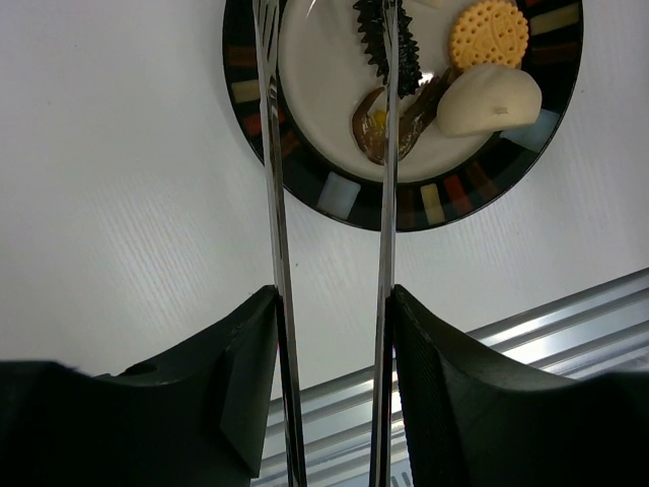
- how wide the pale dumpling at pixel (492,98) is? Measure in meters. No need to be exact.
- 0.06 meters.
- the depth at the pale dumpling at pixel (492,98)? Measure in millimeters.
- 214 millimeters.
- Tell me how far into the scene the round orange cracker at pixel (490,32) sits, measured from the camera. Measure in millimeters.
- 246 millimeters.
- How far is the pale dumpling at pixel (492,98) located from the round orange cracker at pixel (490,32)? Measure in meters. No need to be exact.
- 0.06 meters.
